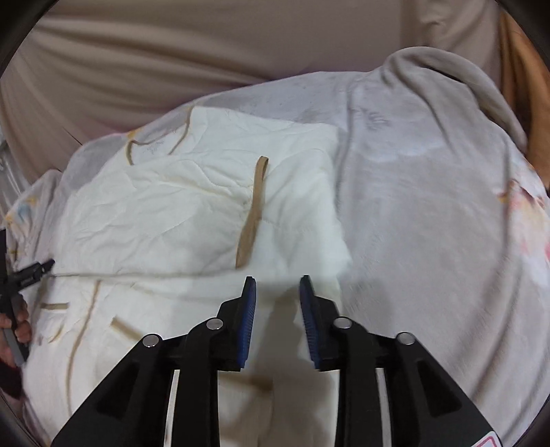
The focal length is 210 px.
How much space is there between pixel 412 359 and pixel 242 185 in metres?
0.190

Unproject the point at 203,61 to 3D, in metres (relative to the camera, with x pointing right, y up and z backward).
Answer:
(-0.163, 0.380, -0.338)

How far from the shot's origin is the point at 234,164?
0.703 ft

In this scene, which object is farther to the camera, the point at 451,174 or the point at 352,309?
the point at 451,174

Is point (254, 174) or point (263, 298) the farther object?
point (254, 174)

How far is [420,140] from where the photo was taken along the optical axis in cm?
22.0

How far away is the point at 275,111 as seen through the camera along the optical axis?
301mm

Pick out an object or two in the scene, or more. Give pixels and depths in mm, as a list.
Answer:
- tan strap (252, 209): 182 mm
- grey blanket (429, 206): 176 mm
- garment (179, 206): 199 mm

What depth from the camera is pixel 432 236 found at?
6.18 inches

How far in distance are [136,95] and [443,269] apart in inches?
26.66

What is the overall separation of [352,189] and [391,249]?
7.3cm

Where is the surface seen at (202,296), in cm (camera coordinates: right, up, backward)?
(-5.5, -4.8, -14.7)

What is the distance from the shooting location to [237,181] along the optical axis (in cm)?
20.4

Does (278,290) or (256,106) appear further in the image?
(256,106)

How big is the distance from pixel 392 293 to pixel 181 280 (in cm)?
16.5

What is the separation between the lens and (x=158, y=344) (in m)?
0.063

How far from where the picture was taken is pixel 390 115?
0.814 feet

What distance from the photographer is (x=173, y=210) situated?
0.649ft
